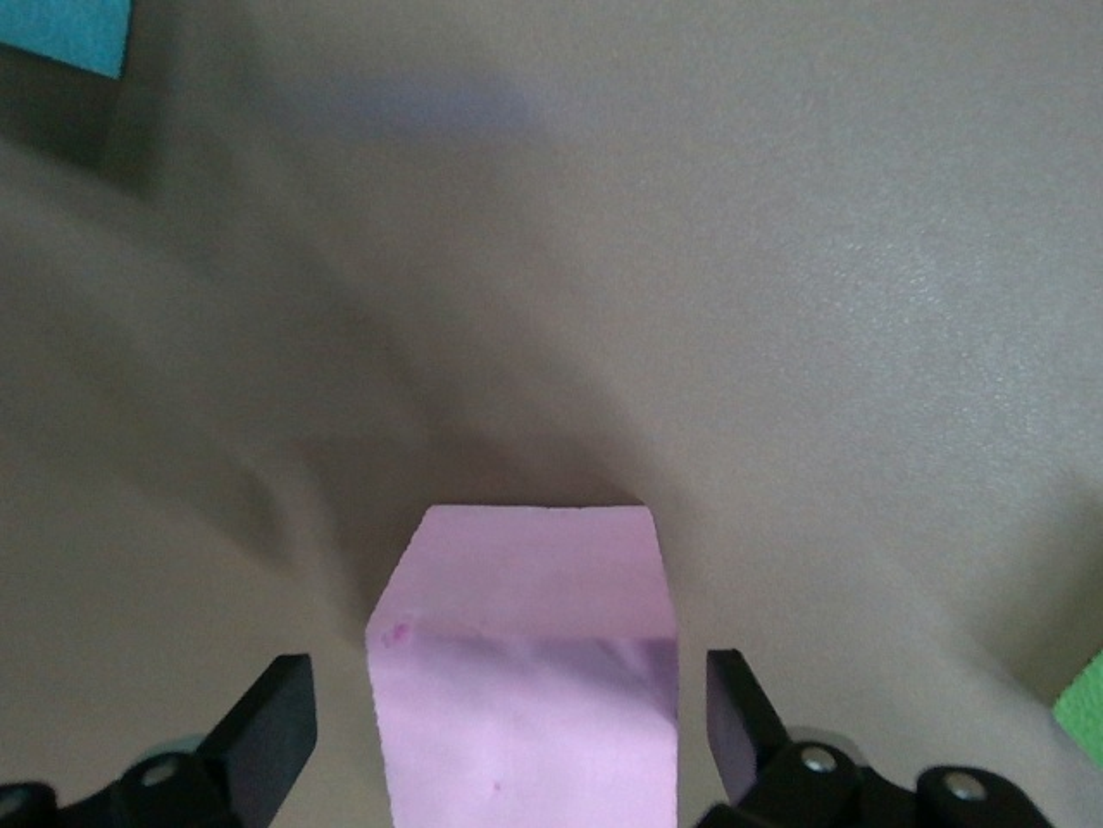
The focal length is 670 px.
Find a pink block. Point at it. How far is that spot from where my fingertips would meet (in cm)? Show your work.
Where the fingertips would meet: at (511, 659), depth ≈ 16.4 cm
Pink block: at (523, 639), depth ≈ 13.0 cm
Forward = object depth − fingertip depth = 13.0 − 16.4 = -3.4 cm
Right of the fingertips ≈ 0.5 cm
Down from the fingertips ≈ -1.6 cm
Total distance = √(forward² + right² + down²) = √((-3.4)² + 0.5² + (-1.6)²) = 3.8 cm
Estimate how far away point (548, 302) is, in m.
0.172
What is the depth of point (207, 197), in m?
0.174
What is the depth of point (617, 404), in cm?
17.8
